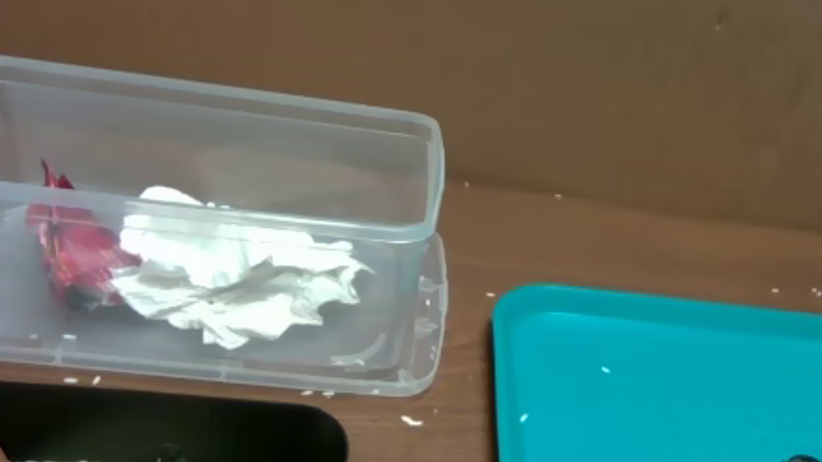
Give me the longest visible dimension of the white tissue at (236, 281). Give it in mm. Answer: 128 mm
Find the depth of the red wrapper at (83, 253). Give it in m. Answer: 0.307 m
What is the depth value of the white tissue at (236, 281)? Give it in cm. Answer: 32.0 cm
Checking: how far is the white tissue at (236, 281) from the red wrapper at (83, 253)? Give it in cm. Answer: 7.6 cm
